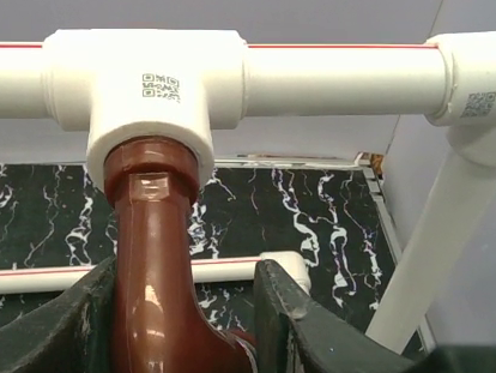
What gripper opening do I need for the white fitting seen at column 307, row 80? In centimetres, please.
~2.3 cm

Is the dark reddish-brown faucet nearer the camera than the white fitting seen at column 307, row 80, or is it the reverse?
The dark reddish-brown faucet

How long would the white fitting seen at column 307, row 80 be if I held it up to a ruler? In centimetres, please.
~7.1 cm

